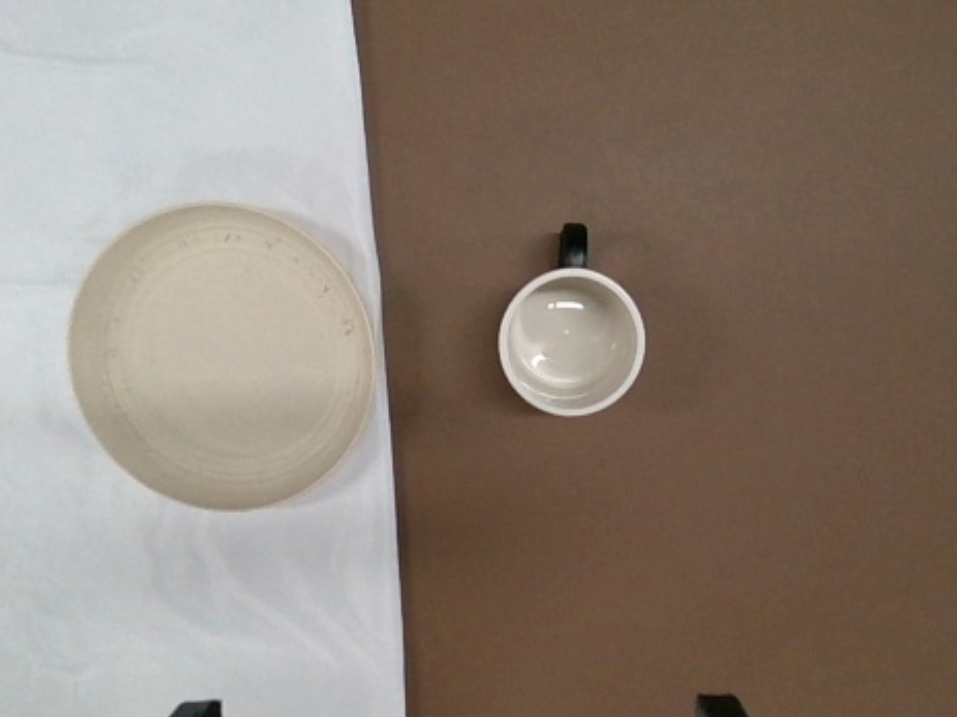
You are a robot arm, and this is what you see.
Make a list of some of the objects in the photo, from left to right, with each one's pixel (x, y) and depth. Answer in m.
beige plate: [222, 356], 0.604 m
white mug: [571, 341], 0.603 m

